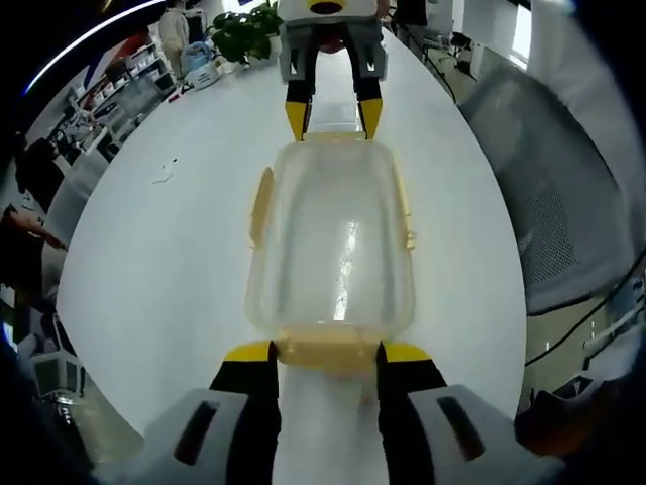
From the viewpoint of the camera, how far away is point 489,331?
0.531 ft

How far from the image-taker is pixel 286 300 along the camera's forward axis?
187mm

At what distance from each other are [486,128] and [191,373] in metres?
0.622

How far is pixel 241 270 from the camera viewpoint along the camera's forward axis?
0.219 m

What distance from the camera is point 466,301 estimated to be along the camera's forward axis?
18.0cm

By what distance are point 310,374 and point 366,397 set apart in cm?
5.7

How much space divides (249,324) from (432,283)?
18.7 centimetres

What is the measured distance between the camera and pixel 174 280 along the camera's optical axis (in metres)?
0.221

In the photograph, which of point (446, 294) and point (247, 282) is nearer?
point (446, 294)

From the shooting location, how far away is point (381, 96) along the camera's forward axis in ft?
0.524

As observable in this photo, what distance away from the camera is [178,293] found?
21.3 centimetres

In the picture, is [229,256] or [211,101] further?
[211,101]

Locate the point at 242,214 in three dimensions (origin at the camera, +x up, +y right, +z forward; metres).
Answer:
(0.034, -0.106, 0.251)

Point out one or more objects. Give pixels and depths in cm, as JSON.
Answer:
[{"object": "white table", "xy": [162, 264], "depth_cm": 23.3}]

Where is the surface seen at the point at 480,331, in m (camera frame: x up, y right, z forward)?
(-0.092, 0.158, 0.164)

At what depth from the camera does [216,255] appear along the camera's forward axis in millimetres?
230

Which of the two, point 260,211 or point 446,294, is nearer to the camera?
point 260,211

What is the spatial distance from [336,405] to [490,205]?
11.76 inches
